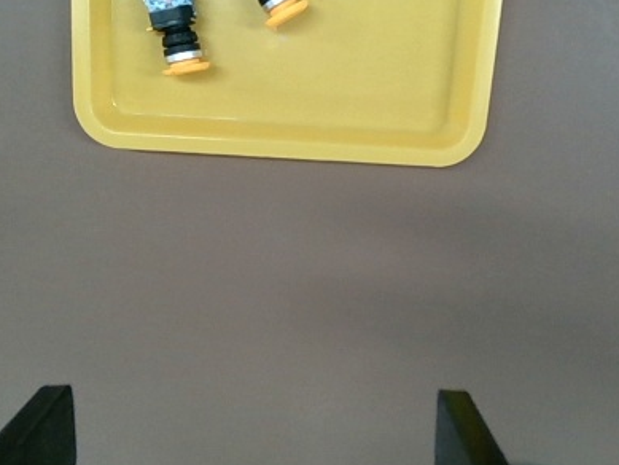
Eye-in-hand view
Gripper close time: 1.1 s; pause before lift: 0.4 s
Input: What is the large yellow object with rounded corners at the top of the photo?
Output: It is a shallow tray.
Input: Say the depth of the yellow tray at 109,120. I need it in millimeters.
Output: The camera is separated from the yellow tray at 109,120 by 495 mm.
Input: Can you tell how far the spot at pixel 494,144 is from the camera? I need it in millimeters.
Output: As far as I can tell, the spot at pixel 494,144 is 526 mm from the camera.
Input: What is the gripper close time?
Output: 1.1 s
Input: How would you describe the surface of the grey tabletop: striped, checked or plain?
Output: Plain, with no pattern.
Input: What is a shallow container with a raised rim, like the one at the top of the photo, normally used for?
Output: It is normally used for holding or carrying things.
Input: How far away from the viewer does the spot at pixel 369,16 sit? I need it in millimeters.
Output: Seen from the camera, the spot at pixel 369,16 lies at a depth of 493 mm.
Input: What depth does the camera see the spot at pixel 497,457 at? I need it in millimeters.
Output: Measured from the camera, the spot at pixel 497,457 is 122 mm away.
